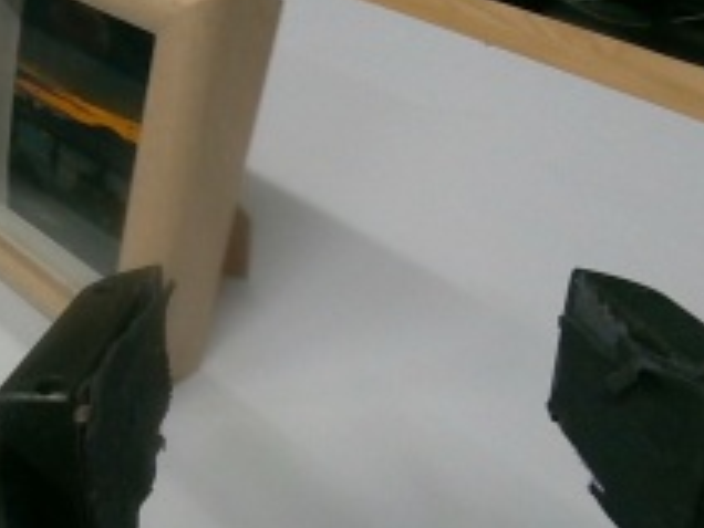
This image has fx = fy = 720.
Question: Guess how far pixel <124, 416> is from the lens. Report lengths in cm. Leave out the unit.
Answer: 7.3

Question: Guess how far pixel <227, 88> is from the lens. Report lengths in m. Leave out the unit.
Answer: 0.188

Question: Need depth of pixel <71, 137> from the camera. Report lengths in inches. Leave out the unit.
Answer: 8.7

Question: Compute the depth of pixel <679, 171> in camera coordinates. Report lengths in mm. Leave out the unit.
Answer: 333

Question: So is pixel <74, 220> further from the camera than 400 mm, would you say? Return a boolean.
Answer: false

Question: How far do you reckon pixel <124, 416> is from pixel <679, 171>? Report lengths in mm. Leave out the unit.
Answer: 314

